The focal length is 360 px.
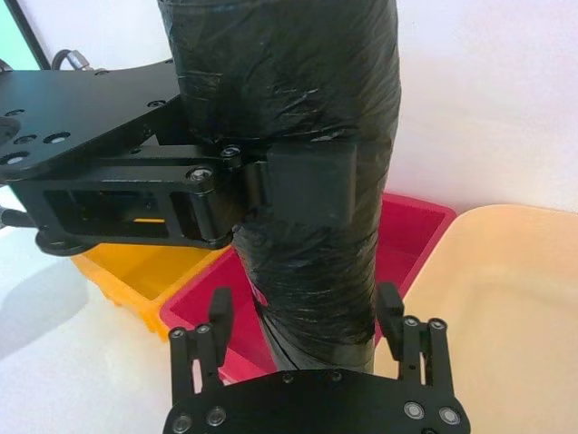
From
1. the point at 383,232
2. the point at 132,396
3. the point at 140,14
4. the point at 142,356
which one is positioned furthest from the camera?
the point at 140,14

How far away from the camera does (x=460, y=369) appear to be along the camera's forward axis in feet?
0.950

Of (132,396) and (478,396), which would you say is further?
(132,396)

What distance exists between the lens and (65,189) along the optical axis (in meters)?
0.093

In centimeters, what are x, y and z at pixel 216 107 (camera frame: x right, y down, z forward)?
(-1.9, -2.8, 9.2)

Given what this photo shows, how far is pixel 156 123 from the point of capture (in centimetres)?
11.6

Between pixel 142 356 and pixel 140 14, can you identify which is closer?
pixel 142 356

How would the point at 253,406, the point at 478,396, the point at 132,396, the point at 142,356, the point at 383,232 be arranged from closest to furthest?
the point at 253,406 < the point at 478,396 < the point at 132,396 < the point at 142,356 < the point at 383,232

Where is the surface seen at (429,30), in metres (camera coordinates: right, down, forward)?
(0.118, -0.157, 0.297)

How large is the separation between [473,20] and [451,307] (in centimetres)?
24.6

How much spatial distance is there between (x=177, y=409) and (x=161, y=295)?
0.810ft

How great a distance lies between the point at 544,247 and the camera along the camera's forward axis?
1.060ft

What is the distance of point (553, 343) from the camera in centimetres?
29.2

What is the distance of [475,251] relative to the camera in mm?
352

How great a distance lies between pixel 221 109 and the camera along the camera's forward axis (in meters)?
0.091

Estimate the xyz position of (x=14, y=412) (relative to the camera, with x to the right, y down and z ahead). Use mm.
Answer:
(-261, 186, 337)

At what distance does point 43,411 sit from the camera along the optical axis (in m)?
0.331

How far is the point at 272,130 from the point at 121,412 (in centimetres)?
33.1

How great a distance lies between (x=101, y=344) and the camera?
0.377 metres

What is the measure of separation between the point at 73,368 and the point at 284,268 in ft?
1.158

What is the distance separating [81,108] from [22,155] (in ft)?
0.094

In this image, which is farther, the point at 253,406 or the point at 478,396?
the point at 478,396

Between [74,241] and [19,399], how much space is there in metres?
0.358
